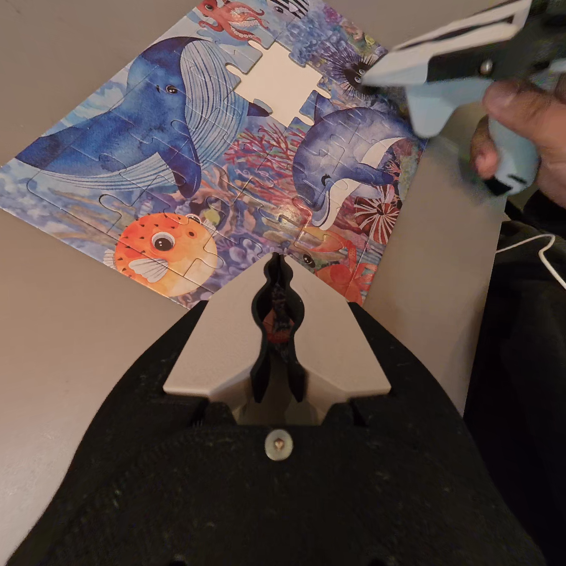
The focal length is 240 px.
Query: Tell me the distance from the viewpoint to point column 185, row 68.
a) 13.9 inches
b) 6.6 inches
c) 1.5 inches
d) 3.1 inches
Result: b) 6.6 inches
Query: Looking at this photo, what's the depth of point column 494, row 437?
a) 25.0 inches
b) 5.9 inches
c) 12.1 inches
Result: b) 5.9 inches
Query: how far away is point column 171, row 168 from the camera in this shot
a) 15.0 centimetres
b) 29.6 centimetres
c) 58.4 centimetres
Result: a) 15.0 centimetres
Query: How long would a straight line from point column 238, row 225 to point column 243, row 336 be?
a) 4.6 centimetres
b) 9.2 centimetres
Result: b) 9.2 centimetres
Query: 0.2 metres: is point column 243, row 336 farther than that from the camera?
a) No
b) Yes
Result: a) No
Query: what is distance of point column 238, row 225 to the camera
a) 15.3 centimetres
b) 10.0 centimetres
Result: a) 15.3 centimetres
